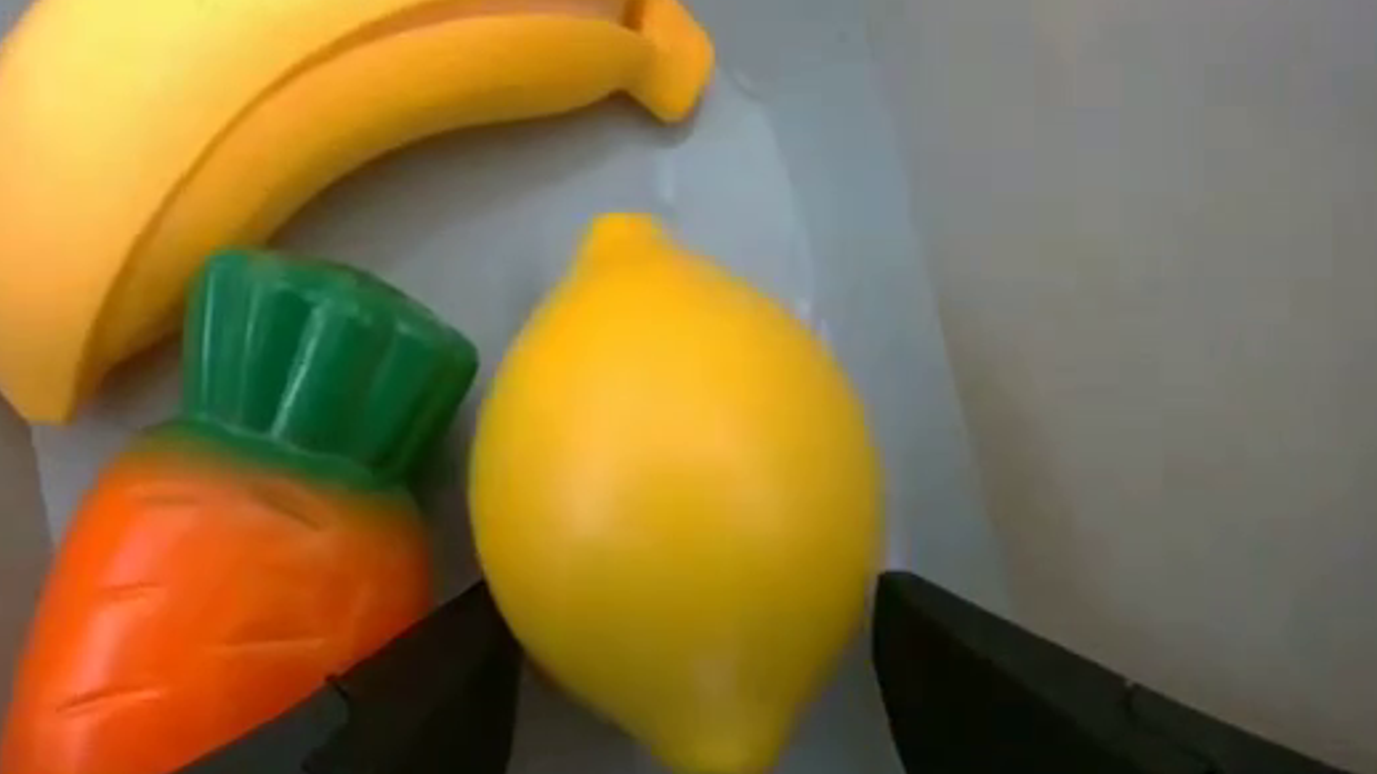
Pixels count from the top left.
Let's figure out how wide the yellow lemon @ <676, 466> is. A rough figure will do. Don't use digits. forty-three millimetres
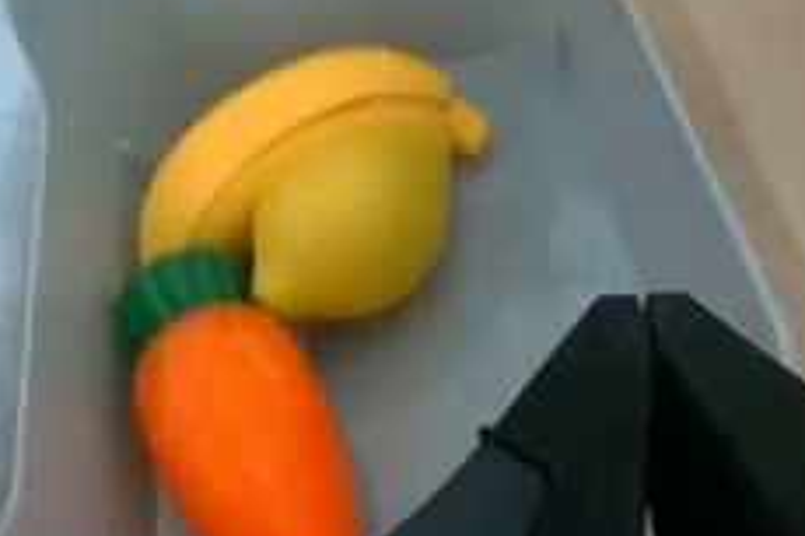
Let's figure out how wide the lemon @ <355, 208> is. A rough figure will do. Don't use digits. forty-five millimetres
